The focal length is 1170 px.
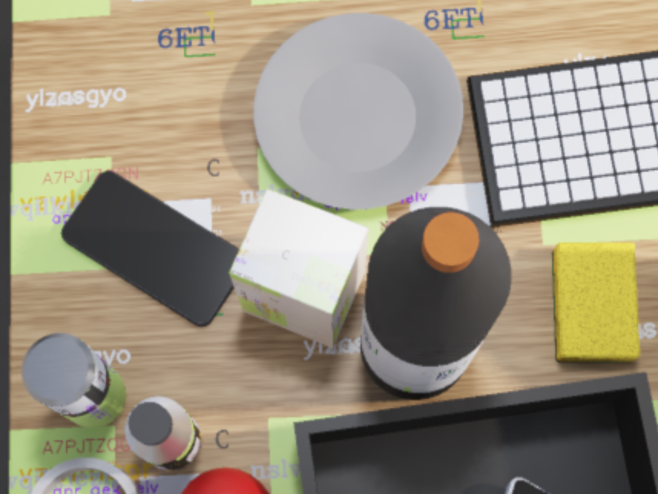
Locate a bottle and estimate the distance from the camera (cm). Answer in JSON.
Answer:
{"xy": [431, 299], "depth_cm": 68.5}

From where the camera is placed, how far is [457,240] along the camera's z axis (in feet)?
2.131

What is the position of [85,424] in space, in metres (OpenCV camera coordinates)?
(-0.191, 0.139, 0.903)

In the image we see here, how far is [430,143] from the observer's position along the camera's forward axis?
3.226 feet

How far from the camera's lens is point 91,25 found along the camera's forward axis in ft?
3.375

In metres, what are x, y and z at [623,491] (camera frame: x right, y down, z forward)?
(0.228, 0.190, 0.914)

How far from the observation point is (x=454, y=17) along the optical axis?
40.41 inches

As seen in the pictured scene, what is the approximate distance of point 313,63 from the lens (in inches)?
39.64

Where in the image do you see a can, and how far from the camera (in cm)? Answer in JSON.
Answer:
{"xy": [72, 381], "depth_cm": 80.8}

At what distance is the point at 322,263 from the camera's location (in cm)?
83.6

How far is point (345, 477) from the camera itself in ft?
3.010

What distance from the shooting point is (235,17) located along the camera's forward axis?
102.9 centimetres
